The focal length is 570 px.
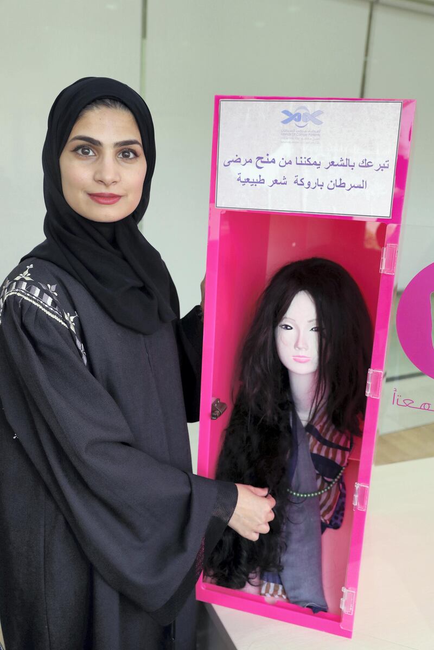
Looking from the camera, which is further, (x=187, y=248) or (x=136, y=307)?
(x=187, y=248)

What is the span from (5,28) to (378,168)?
171cm

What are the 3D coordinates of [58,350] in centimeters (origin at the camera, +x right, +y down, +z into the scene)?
(-25, 4, 89)

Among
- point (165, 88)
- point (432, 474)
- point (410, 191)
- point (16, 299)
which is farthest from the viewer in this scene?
point (410, 191)

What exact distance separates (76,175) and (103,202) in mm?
63

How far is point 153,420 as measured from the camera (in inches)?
41.4

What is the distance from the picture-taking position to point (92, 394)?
923 mm

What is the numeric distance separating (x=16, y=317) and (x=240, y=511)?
0.53m

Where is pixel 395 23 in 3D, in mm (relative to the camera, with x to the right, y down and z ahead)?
(821, -1390, 2645)

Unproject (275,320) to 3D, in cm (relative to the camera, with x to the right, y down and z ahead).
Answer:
(12, -1, 120)

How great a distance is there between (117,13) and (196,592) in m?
2.09

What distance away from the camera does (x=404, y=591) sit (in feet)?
4.18

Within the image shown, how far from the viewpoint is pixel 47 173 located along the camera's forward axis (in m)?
1.06

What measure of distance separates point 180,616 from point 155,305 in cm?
62

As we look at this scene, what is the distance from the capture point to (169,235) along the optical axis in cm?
255

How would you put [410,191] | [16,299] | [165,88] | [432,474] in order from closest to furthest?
[16,299] < [432,474] < [165,88] < [410,191]

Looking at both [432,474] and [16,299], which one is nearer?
[16,299]

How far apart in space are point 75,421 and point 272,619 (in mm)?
606

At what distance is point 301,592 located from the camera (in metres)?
1.16

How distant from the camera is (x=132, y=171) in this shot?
103cm

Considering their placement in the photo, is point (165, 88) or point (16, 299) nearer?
point (16, 299)

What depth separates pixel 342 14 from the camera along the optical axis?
2.55 meters

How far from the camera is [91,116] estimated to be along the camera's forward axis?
0.98 metres
